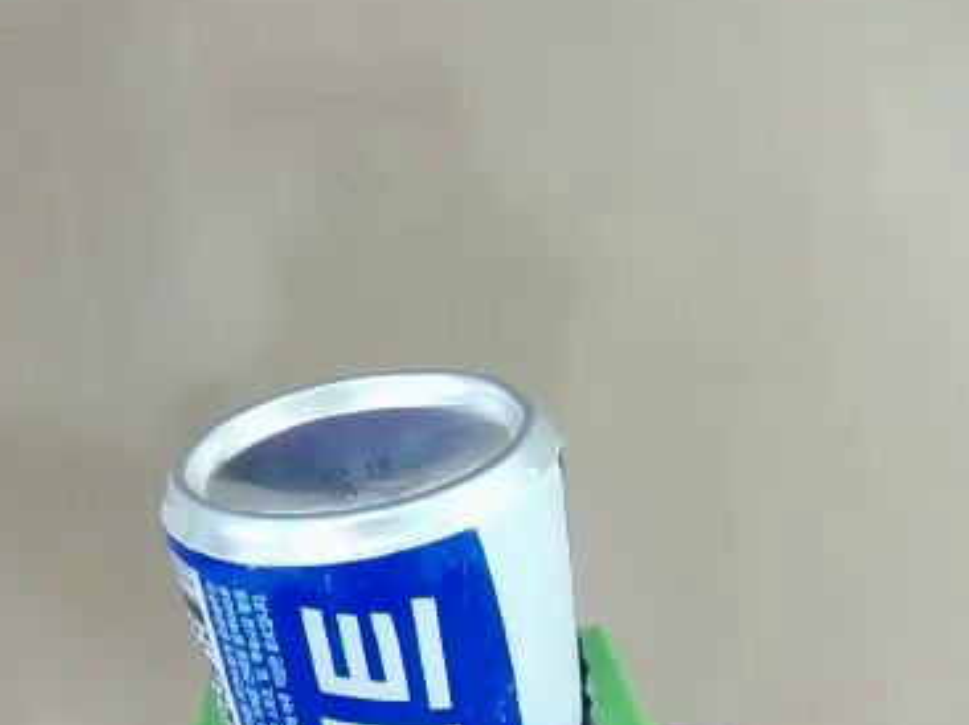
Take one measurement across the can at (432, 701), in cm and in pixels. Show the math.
True size ≈ 4.6 cm
Edge pixels: (226, 724), (582, 686)
Size in pixels = √((582 − 226)² + (724 − 686)²) = 358 px
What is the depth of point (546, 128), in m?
0.36
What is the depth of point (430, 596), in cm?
10.2
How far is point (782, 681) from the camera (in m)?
0.42
